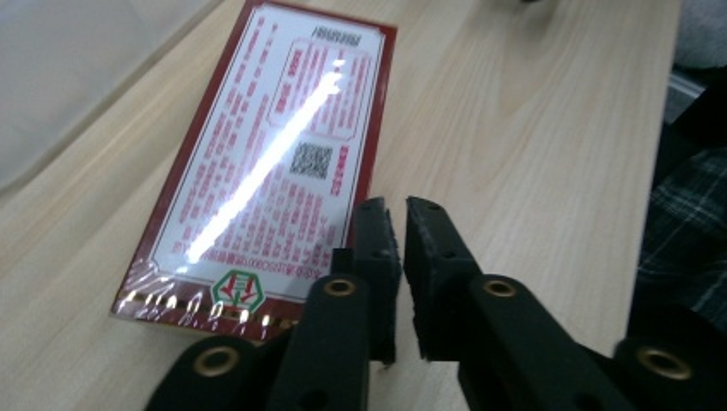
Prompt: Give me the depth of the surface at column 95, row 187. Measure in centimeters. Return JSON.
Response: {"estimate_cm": 12.8}

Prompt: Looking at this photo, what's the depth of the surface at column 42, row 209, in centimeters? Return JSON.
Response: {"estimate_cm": 12.3}

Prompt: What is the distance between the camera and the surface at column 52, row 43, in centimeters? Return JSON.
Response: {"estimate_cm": 10.7}

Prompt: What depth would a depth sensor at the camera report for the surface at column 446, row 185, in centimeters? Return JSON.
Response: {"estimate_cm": 14.8}

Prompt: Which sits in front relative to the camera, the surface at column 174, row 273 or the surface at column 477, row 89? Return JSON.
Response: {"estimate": "surface at column 174, row 273"}

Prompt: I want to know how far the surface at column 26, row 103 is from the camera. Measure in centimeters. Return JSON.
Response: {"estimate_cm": 11.0}

